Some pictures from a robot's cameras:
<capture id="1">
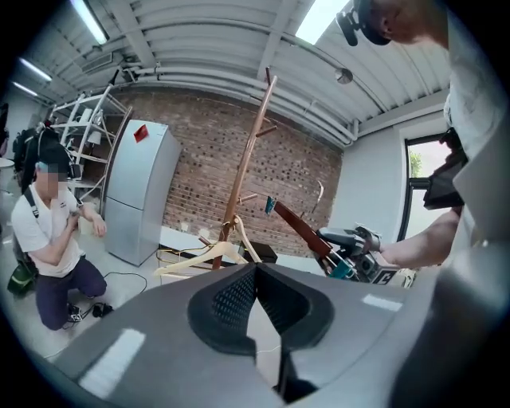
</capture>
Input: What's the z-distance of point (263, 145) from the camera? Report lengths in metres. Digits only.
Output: 1.67
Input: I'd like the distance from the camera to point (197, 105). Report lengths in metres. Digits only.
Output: 1.44
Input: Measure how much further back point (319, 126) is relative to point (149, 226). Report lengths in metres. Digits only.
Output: 0.56
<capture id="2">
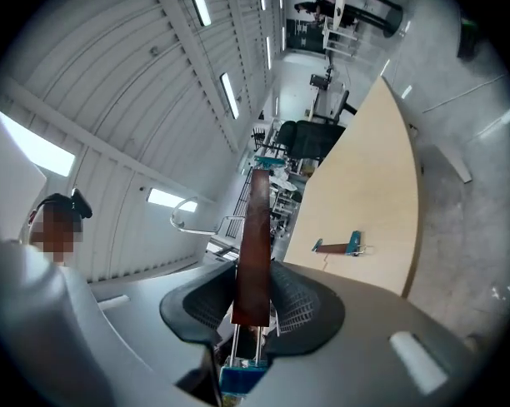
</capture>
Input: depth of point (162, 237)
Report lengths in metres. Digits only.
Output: 2.22
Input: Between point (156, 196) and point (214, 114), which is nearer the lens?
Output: point (156, 196)
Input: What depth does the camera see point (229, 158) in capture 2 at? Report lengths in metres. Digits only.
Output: 4.05
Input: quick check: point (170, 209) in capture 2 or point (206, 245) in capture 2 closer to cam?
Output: point (170, 209) in capture 2
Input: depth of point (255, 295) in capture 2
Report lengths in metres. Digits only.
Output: 0.09
